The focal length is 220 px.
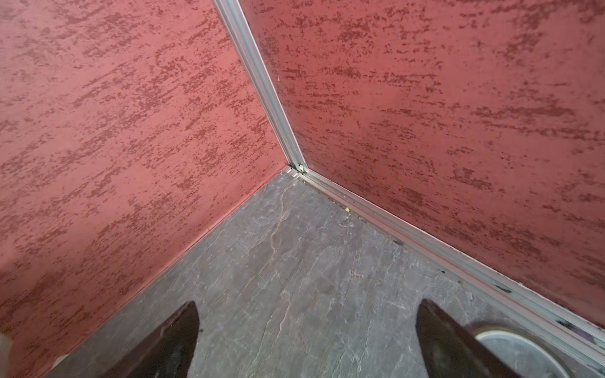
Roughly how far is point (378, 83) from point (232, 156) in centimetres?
36.2

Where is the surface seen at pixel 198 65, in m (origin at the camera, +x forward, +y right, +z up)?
(0.419, -0.197, 0.219)

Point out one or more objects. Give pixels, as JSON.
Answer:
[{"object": "round ring", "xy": [520, 357]}]

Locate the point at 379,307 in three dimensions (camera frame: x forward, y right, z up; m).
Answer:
(0.301, 0.104, -0.149)

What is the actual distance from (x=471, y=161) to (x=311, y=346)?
29.1cm

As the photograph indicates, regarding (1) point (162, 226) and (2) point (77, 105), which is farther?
(1) point (162, 226)

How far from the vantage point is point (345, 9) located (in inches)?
9.67

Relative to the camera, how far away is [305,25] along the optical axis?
1.010 ft

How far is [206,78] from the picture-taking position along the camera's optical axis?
0.434 metres

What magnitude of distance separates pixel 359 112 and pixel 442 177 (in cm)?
14.1

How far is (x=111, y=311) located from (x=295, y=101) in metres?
0.570

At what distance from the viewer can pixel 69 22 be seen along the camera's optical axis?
307 mm

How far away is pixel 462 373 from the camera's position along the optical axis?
0.225 ft

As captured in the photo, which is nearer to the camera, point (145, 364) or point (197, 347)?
point (145, 364)

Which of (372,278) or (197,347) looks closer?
(372,278)

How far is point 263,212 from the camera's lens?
505 mm

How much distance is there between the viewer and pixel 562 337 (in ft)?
0.786

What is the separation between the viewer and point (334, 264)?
1.194 ft
